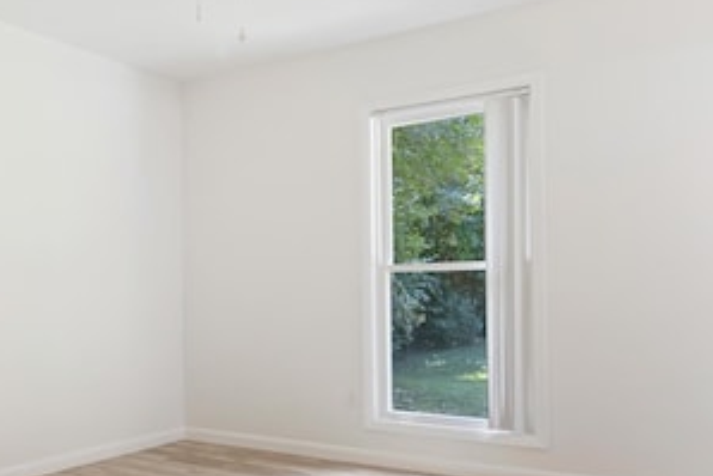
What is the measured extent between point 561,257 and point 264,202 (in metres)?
2.00

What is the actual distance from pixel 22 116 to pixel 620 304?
356 centimetres

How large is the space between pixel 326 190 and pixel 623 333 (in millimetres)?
1981

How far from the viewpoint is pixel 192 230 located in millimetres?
5421

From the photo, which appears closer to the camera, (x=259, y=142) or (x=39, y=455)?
(x=39, y=455)

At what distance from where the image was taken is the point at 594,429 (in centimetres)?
413

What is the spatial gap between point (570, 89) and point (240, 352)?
105 inches

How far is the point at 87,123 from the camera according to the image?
4.67 m

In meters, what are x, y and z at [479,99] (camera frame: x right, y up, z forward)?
(0.68, 0.80, 4.61)

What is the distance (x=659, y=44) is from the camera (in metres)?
4.16

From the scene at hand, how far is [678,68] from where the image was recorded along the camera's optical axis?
412cm

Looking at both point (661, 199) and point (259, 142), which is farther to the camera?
point (259, 142)

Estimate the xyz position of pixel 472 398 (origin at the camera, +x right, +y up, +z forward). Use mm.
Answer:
(686, -1007, 4637)

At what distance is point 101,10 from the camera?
13.2ft

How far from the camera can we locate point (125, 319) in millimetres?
4868

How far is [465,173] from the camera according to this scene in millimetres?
4732

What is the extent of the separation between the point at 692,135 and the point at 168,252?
3.34 metres

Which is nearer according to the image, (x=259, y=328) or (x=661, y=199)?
(x=661, y=199)

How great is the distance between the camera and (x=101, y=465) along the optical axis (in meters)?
4.40

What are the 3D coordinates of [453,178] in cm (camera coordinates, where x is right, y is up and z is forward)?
(56, 35, 477)

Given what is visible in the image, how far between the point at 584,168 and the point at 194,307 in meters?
2.79
